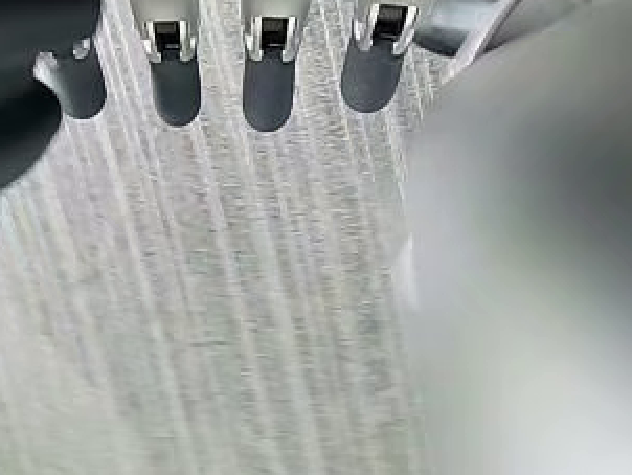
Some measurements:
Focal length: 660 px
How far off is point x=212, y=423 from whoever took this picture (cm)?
Roughly 79 centimetres.
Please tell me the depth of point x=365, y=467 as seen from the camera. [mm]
772 millimetres, roughly.
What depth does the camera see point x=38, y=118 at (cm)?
Roughly 7 centimetres.
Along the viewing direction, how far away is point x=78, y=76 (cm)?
I'd say 17 centimetres.
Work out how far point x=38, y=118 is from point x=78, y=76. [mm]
117 millimetres
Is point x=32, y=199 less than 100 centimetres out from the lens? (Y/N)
Y.
